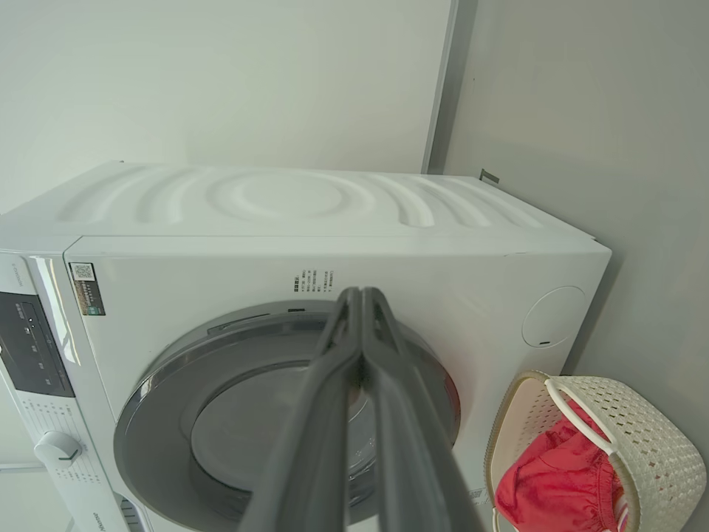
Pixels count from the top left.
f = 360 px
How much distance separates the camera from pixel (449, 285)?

448mm

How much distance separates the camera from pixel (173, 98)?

867mm

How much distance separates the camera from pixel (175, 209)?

506mm

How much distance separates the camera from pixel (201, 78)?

860mm

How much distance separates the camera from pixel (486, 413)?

549mm

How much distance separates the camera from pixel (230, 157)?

942mm

